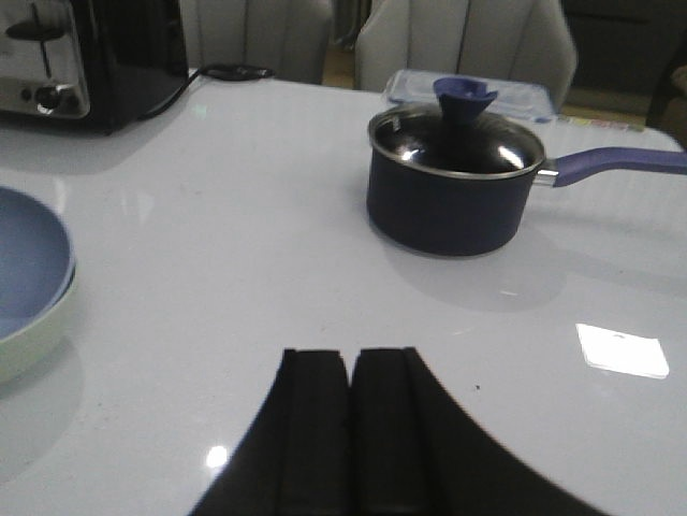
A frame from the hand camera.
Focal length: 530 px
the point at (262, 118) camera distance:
77.4 centimetres
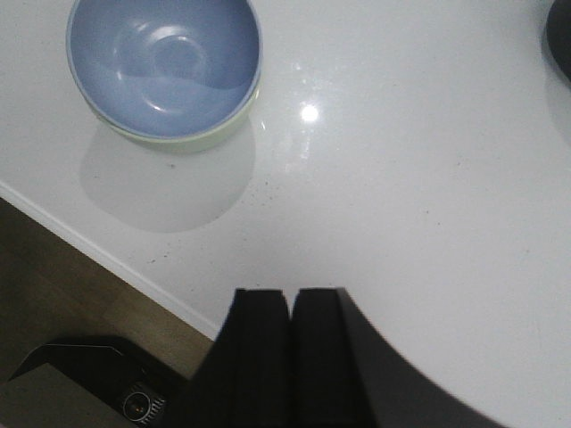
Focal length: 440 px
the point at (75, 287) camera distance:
108.1 centimetres
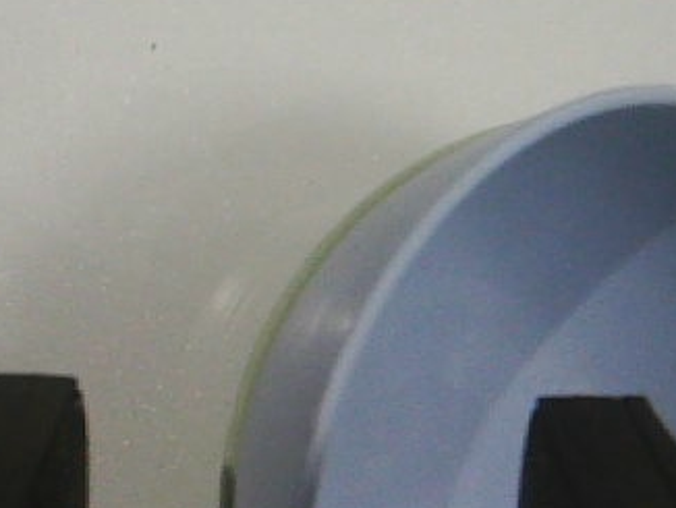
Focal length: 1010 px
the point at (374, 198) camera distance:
22.8 centimetres
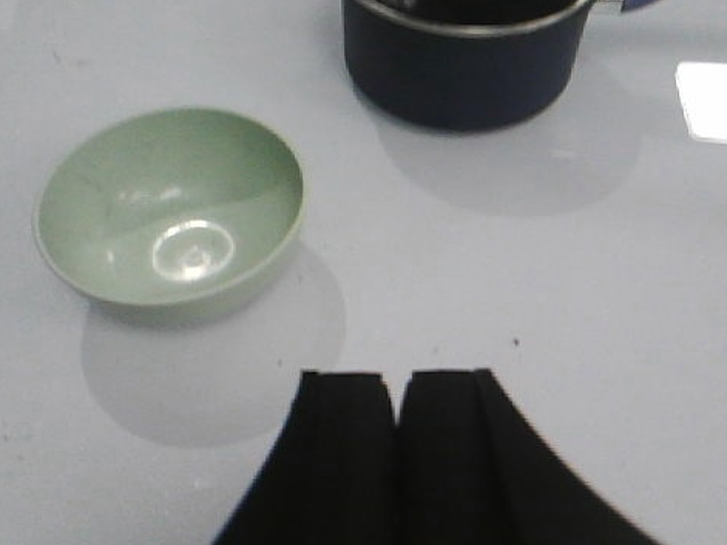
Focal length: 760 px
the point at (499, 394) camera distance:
10.7 centimetres
